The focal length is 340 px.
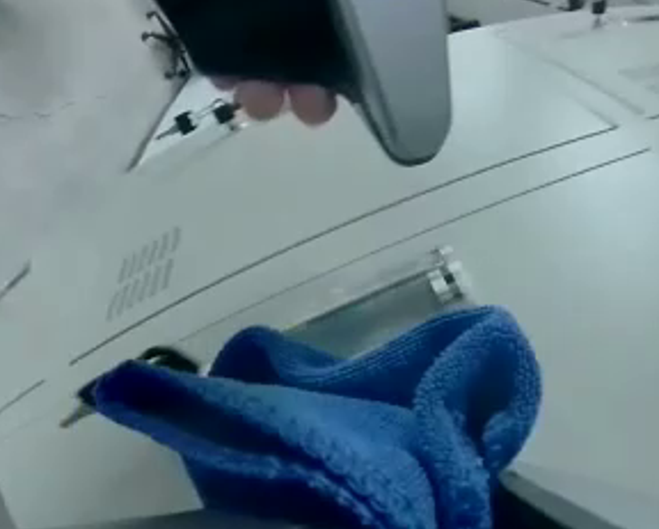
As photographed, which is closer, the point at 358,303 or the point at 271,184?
the point at 358,303

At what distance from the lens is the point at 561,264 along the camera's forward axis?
0.129m

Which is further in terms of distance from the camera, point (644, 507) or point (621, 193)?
point (621, 193)

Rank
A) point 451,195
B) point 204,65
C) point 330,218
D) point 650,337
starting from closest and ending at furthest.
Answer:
point 650,337
point 204,65
point 451,195
point 330,218

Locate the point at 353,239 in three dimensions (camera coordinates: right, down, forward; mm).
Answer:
(13, -14, 194)

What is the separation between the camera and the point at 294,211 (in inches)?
9.18

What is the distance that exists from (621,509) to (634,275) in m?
0.098

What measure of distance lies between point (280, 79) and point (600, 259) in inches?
6.11

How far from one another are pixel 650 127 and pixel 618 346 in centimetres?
17.8

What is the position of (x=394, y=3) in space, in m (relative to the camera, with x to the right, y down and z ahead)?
(0.013, -0.075, 0.088)

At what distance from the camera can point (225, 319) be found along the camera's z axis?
196 mm

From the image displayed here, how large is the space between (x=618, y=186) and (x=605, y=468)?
0.483ft

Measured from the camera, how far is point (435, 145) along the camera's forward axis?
0.117 m

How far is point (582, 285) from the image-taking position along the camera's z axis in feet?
0.388

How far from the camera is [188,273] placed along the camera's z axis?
0.787ft

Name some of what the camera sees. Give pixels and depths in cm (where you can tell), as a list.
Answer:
- door handle (419, 285): 15.5 cm
- cloth (351, 413)

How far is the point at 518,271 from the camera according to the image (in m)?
0.137

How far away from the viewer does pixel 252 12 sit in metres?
0.119
